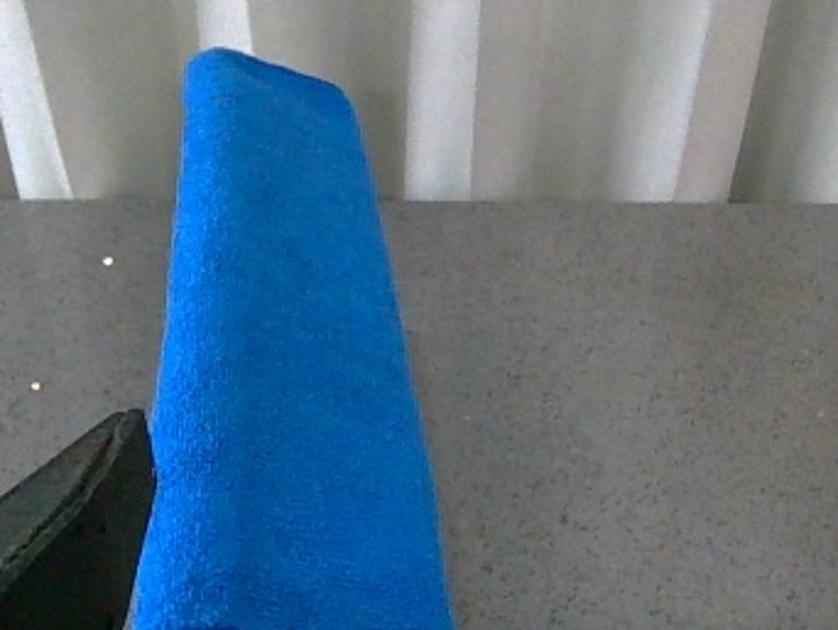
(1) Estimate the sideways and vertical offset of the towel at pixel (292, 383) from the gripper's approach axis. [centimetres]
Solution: Shift 6 cm to the left and 14 cm down.
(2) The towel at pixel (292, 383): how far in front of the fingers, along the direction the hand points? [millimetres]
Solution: That'd be 193 mm.
